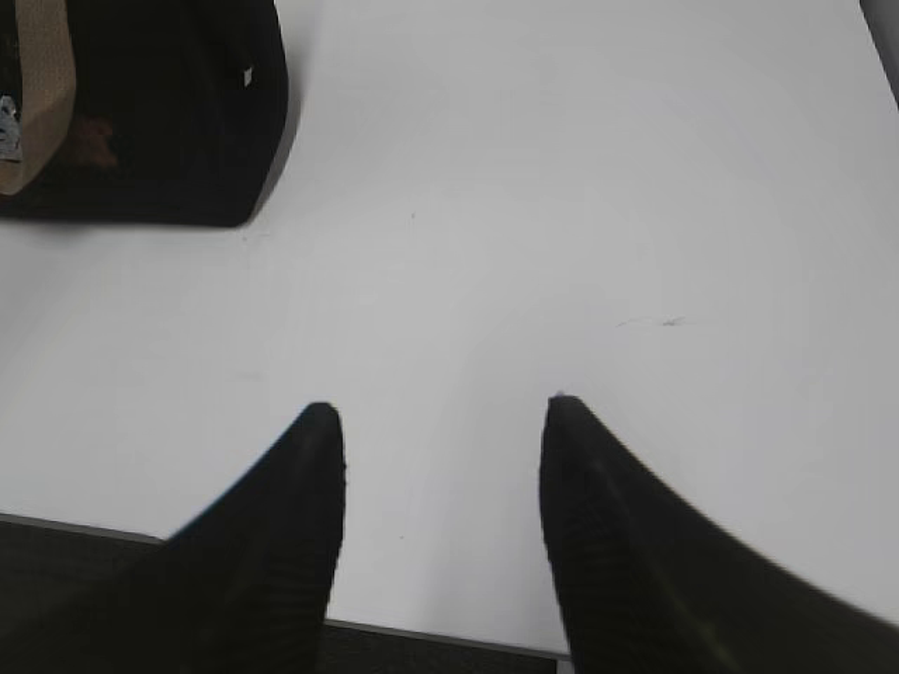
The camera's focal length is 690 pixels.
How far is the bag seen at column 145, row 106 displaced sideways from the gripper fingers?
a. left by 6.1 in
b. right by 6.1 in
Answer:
a
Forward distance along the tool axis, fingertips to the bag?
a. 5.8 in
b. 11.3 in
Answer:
b
